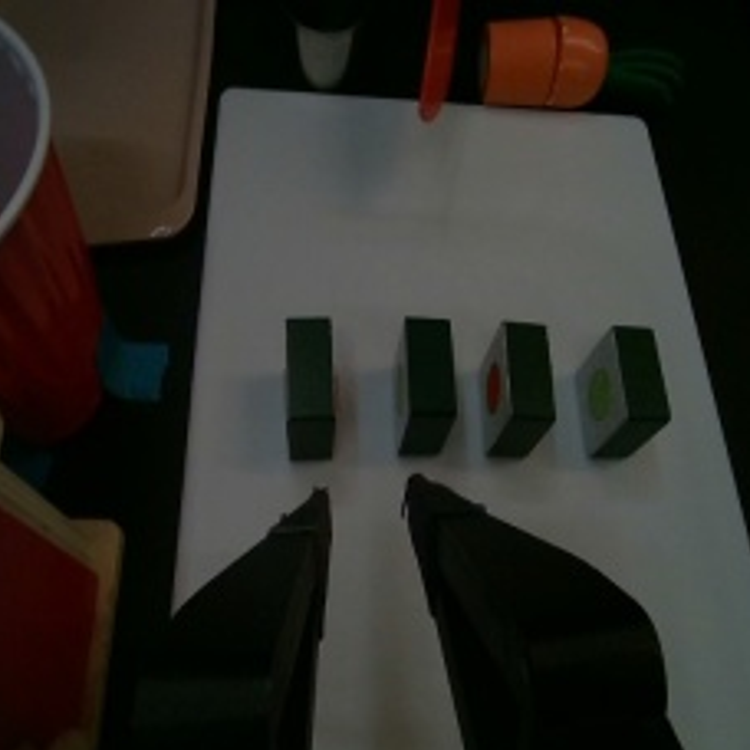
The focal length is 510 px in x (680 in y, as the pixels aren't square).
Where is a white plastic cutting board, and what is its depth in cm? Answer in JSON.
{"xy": [363, 215], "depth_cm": 27.7}
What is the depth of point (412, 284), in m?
0.266
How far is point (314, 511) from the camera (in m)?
0.123
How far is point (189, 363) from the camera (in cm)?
24.4
